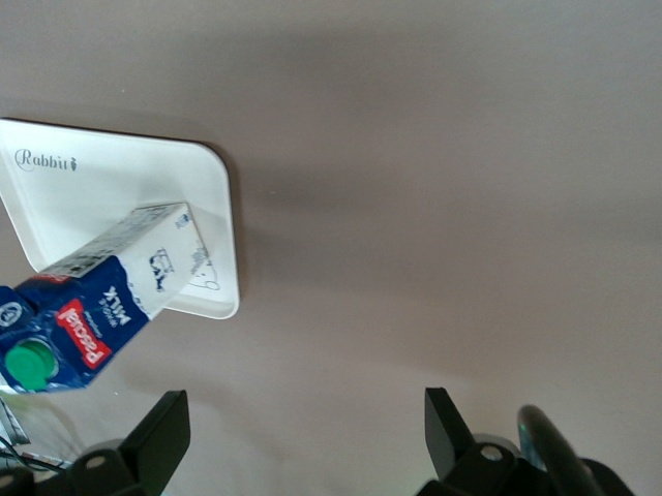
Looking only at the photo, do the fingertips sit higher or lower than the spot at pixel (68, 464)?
higher
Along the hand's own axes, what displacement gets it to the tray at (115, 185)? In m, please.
left 0.23 meters, up 0.10 meters, forward 0.29 meters
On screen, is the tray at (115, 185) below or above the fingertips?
above
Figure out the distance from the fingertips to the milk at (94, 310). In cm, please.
24 centimeters
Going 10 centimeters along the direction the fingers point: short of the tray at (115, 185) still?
yep
